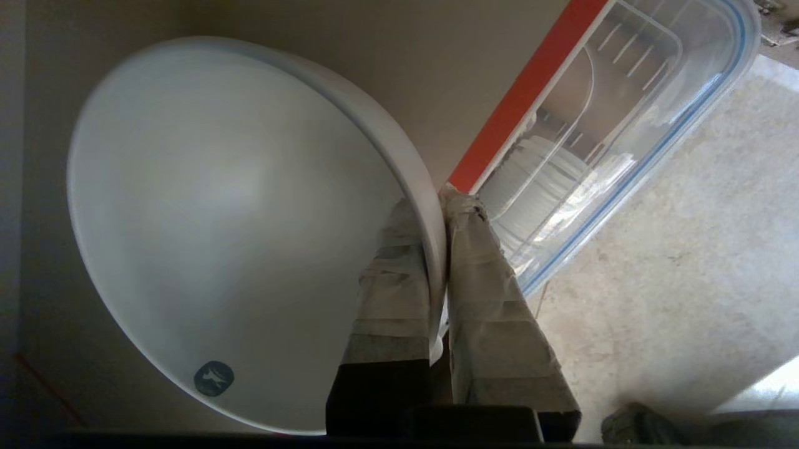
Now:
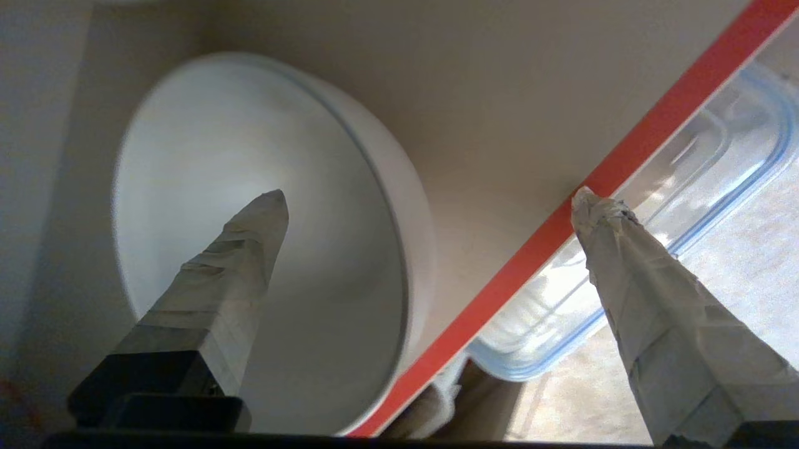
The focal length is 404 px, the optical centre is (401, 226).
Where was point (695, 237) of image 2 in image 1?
[658, 157]
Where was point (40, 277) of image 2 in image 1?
[31, 247]
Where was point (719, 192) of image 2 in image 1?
[679, 109]
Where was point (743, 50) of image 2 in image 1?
out of view
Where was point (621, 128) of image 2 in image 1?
[538, 30]
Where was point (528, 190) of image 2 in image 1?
[460, 103]
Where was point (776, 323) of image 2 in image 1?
[752, 242]
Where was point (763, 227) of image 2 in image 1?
[738, 149]
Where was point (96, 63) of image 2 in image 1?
[44, 24]
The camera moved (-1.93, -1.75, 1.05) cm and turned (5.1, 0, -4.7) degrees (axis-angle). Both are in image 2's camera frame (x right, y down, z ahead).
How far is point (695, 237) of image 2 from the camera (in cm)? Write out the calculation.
In image 1: (658, 157)
Lens distortion: small
Corrected for the turn = (658, 157) rotated by (-5.1, 0, 4.7) degrees = (659, 215)
Disparity in x = 659 − 695 = -36 px
Pixels from centre = 659 − 401 = 258 px
Depth = (focal length × move right − pixels from centre × move ahead) / disparity = (404 × (-1.93) − 258 × 1.05) / (-36) = (-779.72 − 270.9) / (-36) = -1050.62 / (-36) = 29.2 cm
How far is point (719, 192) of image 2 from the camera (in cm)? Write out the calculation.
In image 1: (679, 109)
Lens distortion: small
Corrected for the turn = (679, 109) rotated by (-5.1, 0, 4.7) degrees = (681, 170)
Disparity in x = 681 − 719 = -38 px
Pixels from centre = 681 − 401 = 280 px
Depth = (focal length × move right − pixels from centre × move ahead) / disparity = (404 × (-1.93) − 280 × 1.05) / (-38) = (-779.72 − 294) / (-38) = -1073.72 / (-38) = 28.3 cm
